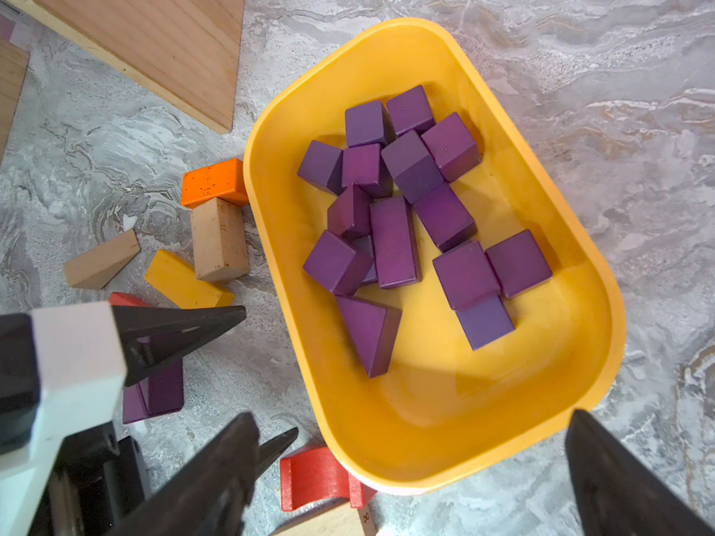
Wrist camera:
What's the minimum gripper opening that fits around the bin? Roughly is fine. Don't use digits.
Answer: one hundred sixty-three millimetres
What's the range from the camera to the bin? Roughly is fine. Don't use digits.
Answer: two hundred fifty millimetres
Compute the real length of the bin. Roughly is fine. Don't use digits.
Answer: two hundred forty-seven millimetres
